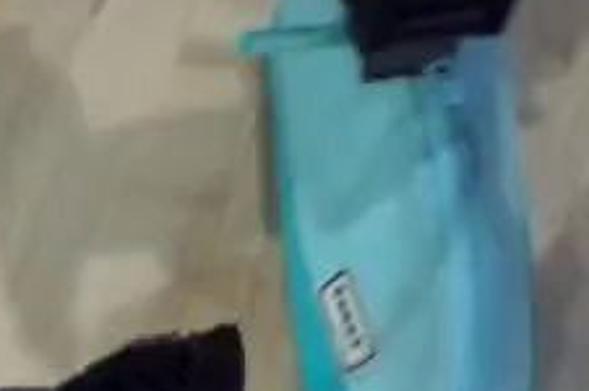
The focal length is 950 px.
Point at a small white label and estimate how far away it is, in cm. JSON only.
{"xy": [340, 298], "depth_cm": 32.5}
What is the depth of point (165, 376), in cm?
15.1
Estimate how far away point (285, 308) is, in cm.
37.1
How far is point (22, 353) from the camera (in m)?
0.368
